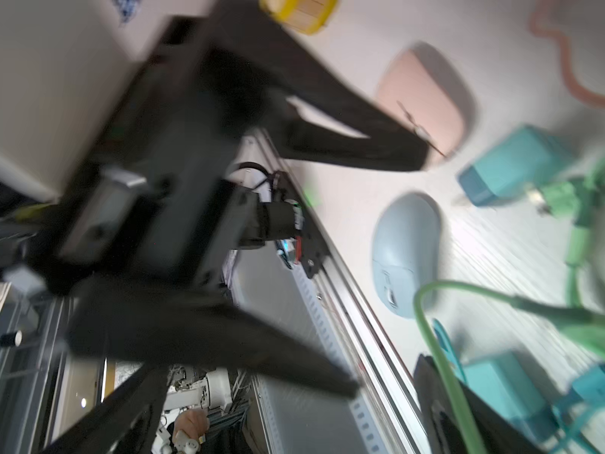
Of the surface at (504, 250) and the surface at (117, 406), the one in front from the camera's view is the surface at (117, 406).
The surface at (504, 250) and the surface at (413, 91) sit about 140 mm from each other.
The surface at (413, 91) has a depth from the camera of 226 mm.
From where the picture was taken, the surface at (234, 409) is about 965 mm away.
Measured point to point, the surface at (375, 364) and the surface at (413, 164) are 281 mm apart.
